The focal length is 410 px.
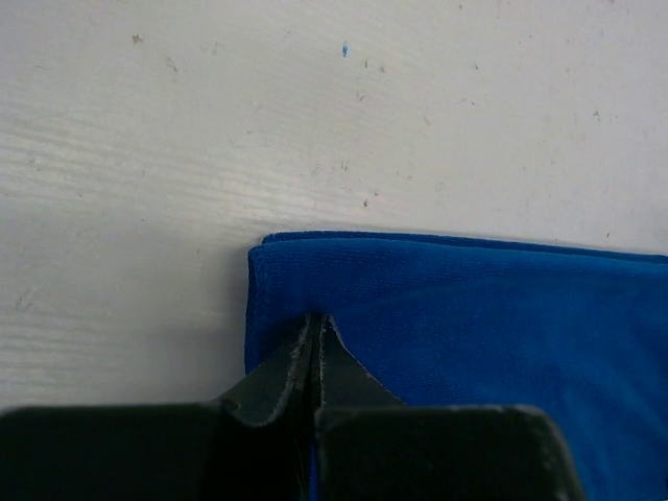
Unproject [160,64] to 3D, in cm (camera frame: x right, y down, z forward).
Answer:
(-6.2, -6.5, 13.8)

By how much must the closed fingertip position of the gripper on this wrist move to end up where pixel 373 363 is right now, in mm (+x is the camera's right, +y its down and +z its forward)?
(22, 21, 21)

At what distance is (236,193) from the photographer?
15.0 cm

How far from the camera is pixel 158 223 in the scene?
0.14m

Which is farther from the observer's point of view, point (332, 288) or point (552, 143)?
point (552, 143)

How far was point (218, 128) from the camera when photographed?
147 millimetres

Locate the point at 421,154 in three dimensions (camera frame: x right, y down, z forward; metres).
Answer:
(0.036, -0.044, 0.183)

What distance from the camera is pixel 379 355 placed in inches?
6.71

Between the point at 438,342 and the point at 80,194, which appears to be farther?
the point at 438,342

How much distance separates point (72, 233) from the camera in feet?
0.42

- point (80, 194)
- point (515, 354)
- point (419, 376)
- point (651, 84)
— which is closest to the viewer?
point (80, 194)

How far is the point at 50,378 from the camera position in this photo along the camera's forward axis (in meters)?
0.13

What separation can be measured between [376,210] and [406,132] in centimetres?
3.8

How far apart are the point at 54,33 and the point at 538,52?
0.21 meters

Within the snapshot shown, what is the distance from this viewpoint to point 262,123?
15.3 centimetres

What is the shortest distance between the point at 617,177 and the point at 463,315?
0.464 ft

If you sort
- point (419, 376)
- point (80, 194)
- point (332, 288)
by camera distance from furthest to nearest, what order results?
point (419, 376)
point (332, 288)
point (80, 194)

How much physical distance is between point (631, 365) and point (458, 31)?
0.687 feet

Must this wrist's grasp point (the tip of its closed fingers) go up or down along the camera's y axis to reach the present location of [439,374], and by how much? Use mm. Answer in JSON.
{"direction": "down", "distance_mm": 29}

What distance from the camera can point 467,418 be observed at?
33 mm

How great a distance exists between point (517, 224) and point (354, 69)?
0.11 metres

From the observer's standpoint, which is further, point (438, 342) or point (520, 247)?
point (520, 247)

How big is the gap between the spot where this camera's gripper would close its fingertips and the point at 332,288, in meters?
0.01

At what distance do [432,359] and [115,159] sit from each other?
14.7 cm

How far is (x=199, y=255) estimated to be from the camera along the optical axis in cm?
14.6

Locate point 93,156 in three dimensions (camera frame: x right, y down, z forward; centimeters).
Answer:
(-8.0, -3.2, 13.1)

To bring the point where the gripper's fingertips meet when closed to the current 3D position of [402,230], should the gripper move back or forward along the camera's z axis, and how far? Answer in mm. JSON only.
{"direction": "forward", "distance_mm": 32}
